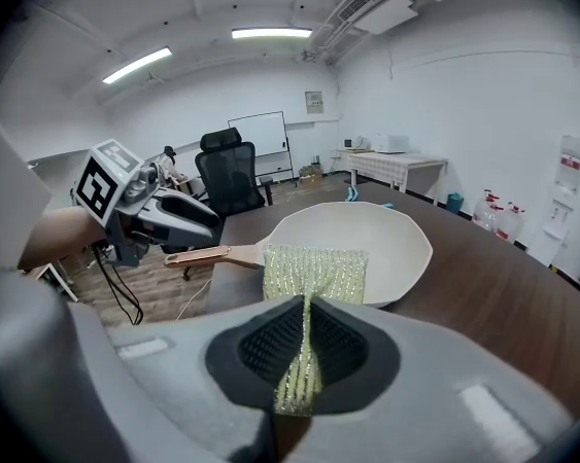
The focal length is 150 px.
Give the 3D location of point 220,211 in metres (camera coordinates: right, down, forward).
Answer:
(-0.637, -0.179, 1.385)

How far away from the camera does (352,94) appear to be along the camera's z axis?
8.882ft

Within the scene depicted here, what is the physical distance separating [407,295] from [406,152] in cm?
268.5

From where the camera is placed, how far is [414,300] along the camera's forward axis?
223 mm

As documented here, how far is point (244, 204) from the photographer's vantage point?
1410 millimetres

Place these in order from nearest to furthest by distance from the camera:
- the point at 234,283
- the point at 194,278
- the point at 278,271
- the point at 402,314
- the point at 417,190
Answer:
1. the point at 278,271
2. the point at 402,314
3. the point at 234,283
4. the point at 194,278
5. the point at 417,190

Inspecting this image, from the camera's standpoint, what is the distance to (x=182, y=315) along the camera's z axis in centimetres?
114.8

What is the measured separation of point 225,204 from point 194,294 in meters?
0.908

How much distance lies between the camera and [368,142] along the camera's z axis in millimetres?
2830

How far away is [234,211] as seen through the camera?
141.3 centimetres

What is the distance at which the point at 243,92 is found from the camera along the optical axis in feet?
9.072

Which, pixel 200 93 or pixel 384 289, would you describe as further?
pixel 200 93

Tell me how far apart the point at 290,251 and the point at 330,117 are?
4672mm

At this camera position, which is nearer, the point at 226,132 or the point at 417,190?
the point at 226,132

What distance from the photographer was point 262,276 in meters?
0.357

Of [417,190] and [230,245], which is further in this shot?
[417,190]

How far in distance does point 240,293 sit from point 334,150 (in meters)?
4.561

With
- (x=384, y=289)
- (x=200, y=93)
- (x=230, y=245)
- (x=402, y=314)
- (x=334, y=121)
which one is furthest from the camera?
(x=334, y=121)

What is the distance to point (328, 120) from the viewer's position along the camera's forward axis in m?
3.528

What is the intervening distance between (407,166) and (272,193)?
8.749 feet

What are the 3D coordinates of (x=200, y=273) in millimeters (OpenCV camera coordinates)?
(-981, 462, 1594)

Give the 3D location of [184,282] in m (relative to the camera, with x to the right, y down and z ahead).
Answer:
(-1.117, 0.549, 1.491)

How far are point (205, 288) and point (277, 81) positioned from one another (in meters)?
4.348
